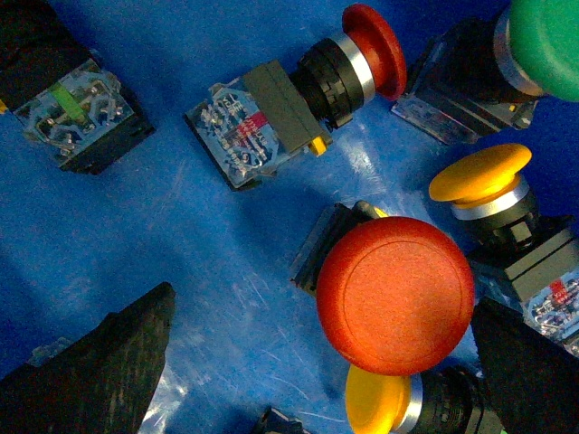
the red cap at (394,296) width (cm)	3.6
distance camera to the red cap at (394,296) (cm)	8.0
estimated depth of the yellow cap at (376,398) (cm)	13.1
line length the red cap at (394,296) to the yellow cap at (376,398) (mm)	70
